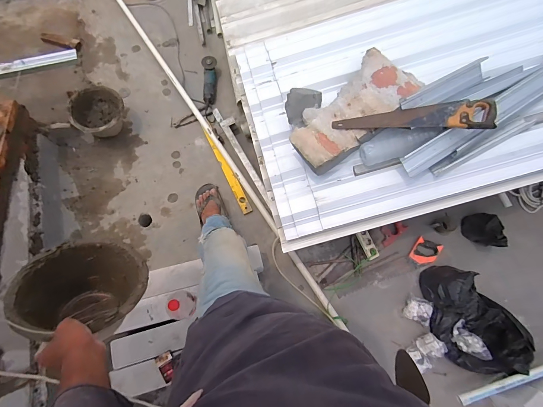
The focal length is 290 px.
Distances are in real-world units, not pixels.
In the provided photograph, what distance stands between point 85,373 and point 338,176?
909 mm

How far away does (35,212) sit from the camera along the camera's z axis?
47.21 inches

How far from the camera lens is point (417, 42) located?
1.229 meters

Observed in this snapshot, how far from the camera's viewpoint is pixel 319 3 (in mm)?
1382

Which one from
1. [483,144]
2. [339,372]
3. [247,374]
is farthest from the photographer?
[483,144]

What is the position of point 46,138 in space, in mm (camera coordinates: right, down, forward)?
(-1044, -300, 1368)

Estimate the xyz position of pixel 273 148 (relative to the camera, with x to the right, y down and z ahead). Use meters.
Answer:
(0.008, -0.218, 1.167)

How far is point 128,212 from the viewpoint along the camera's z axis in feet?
4.635

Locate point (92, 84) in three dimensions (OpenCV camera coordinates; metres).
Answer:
(-0.974, -0.651, 1.607)

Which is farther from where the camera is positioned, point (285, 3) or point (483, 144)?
point (285, 3)

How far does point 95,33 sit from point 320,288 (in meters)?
1.892

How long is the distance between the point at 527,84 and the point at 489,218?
633mm

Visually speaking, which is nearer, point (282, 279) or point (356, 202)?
point (356, 202)

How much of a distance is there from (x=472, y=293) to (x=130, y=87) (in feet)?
6.398

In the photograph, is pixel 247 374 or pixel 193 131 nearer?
pixel 247 374

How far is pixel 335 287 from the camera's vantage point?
1.355 metres

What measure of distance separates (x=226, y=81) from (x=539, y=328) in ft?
6.668

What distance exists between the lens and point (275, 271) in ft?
4.472

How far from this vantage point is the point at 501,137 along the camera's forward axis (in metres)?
1.009

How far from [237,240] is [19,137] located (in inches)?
44.76

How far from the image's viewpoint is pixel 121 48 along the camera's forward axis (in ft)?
5.534

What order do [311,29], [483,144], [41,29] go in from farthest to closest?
[41,29] → [311,29] → [483,144]

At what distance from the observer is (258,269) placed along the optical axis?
1.188m
